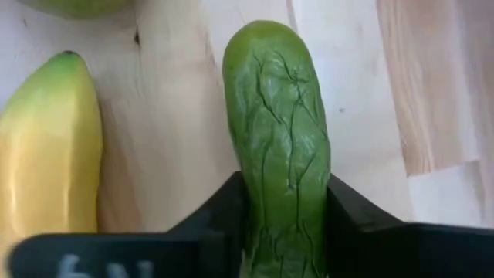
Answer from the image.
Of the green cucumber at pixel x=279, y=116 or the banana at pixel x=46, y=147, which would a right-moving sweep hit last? the green cucumber
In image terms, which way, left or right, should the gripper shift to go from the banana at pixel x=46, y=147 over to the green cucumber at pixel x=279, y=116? right
